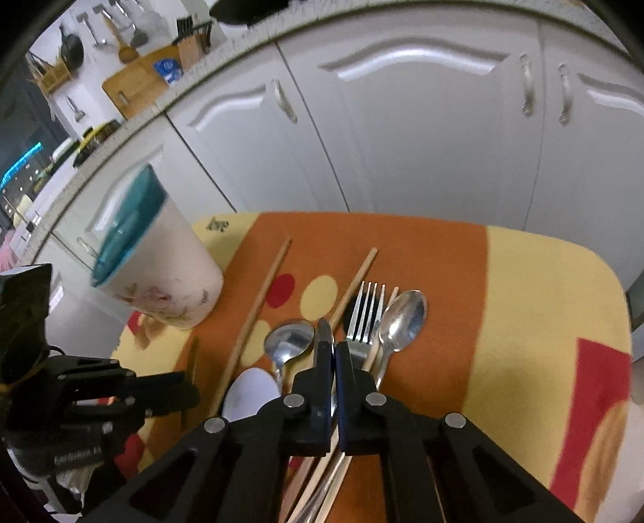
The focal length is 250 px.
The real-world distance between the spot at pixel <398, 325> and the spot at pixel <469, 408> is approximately 0.073 m.
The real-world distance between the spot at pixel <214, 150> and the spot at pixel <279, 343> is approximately 0.676 m.
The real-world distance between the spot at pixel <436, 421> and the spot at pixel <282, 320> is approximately 0.159 m.
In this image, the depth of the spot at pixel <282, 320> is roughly 0.208 m.
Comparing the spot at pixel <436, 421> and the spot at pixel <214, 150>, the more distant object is the spot at pixel <214, 150>.
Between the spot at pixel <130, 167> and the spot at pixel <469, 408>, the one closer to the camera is the spot at pixel <469, 408>.
